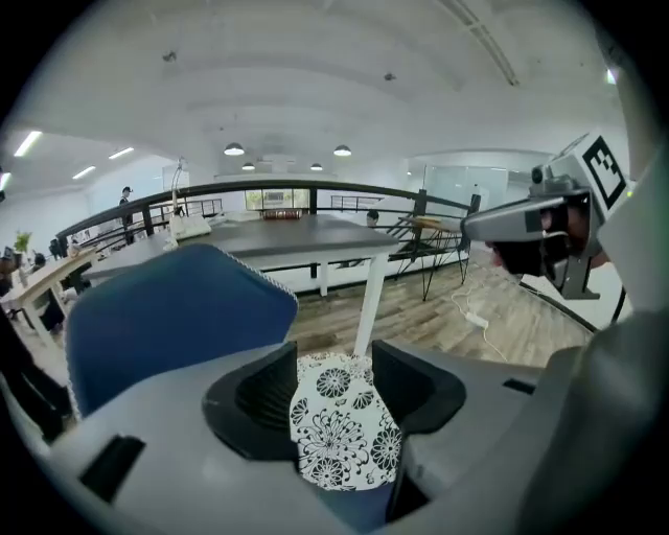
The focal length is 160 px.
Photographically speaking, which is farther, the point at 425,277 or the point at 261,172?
the point at 261,172

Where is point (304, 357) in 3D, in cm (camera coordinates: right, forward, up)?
(-9.6, 45.5, -29.2)

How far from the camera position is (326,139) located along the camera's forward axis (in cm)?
520.9

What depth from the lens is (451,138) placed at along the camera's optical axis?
7.648 ft

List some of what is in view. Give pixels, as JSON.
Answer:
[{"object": "cushion", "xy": [340, 428]}]

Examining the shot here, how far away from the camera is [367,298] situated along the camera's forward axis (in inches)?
28.12

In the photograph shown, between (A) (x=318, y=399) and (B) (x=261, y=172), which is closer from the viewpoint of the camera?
(A) (x=318, y=399)

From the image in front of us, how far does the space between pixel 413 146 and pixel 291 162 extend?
510.2 cm

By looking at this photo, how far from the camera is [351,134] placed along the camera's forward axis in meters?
4.783

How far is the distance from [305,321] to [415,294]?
117.3cm

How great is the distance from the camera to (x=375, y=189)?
143.5cm

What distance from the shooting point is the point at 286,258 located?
44.5 centimetres

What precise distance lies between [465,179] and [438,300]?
15.421 feet

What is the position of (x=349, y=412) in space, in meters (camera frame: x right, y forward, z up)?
(0.035, 0.299, -0.354)

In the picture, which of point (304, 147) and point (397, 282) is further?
point (304, 147)

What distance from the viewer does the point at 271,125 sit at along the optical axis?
3.977 metres

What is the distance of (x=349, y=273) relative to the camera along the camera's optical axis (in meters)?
1.759

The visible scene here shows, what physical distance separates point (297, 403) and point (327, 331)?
31.37 inches
